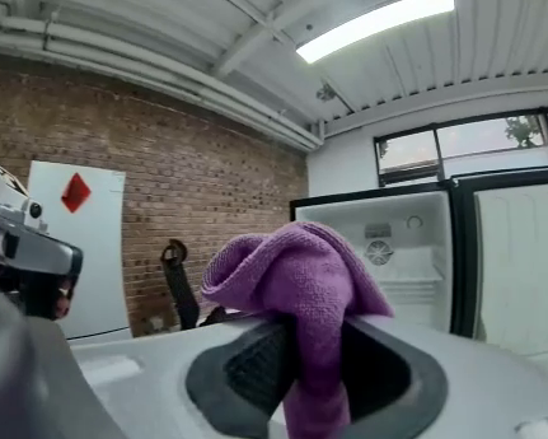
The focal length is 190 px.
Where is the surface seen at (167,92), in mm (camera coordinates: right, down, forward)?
(-1019, -1126, 1514)

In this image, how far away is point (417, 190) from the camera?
1.037 feet

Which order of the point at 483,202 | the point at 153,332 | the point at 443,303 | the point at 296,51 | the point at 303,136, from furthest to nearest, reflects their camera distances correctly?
the point at 303,136, the point at 153,332, the point at 296,51, the point at 443,303, the point at 483,202

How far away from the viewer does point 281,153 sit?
2632 millimetres

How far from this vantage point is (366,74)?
1.58 meters

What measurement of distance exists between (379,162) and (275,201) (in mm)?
1564

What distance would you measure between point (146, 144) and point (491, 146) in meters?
3.72

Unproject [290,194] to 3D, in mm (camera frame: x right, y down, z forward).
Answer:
(230, -364, 2722)

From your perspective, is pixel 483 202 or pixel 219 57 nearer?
pixel 483 202

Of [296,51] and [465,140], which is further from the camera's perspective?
[465,140]

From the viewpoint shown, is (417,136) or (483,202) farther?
(417,136)

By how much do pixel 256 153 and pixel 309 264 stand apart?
7.859ft

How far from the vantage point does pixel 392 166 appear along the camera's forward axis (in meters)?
2.23

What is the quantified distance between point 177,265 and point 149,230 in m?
0.52

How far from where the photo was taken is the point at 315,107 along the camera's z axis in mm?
2301

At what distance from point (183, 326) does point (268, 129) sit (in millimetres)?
2140

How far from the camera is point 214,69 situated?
1.59m

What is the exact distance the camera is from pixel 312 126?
8.891 ft

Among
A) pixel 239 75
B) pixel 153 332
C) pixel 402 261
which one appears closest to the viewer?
pixel 402 261

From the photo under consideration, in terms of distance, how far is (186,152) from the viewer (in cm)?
174.9

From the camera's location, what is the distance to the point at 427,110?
170.9cm

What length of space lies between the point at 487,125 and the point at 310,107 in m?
2.38

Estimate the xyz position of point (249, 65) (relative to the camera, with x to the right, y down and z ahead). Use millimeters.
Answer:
(-307, -1515, 1636)
